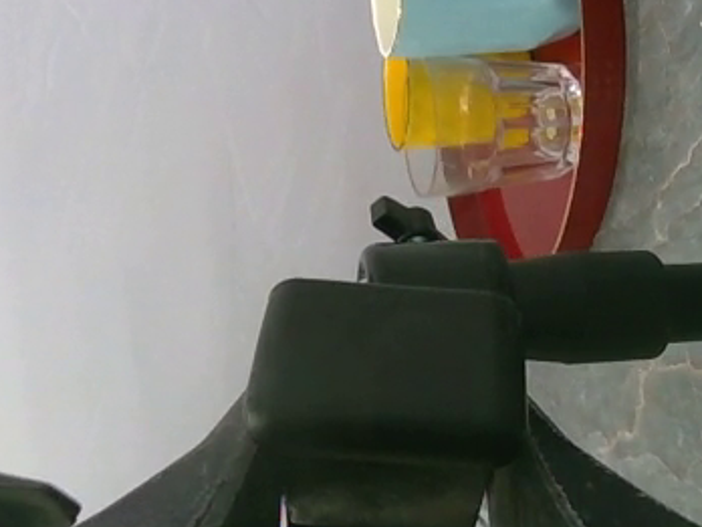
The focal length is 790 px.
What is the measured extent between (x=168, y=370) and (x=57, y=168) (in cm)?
19.9

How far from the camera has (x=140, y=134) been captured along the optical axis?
704 mm

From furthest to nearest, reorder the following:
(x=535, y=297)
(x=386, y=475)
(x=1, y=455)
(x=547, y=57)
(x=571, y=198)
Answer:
(x=1, y=455), (x=547, y=57), (x=571, y=198), (x=535, y=297), (x=386, y=475)

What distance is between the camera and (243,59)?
71.3 centimetres

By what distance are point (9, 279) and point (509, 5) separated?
19.55 inches

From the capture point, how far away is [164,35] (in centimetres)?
70.5

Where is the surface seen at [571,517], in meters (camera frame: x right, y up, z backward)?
(0.023, -0.026, -0.079)

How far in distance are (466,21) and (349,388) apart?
13.09 inches

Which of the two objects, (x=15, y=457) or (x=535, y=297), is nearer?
(x=535, y=297)

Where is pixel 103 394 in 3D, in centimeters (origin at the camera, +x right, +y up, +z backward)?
(-21.5, -11.5, -70.3)

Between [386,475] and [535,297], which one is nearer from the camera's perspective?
[386,475]

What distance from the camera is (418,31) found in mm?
396

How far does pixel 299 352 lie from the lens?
4.08 inches

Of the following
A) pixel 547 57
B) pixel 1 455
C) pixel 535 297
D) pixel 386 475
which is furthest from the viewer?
pixel 1 455

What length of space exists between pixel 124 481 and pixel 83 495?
3.5cm

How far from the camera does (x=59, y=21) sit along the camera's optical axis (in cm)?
69.3

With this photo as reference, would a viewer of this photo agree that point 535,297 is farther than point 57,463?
No

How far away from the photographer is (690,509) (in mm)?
360

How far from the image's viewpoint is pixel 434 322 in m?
0.106

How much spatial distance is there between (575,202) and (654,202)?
4.7 centimetres

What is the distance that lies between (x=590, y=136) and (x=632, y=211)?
45 millimetres

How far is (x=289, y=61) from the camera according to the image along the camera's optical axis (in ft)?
2.357

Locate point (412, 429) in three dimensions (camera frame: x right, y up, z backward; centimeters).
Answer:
(0.8, -2.1, -9.7)
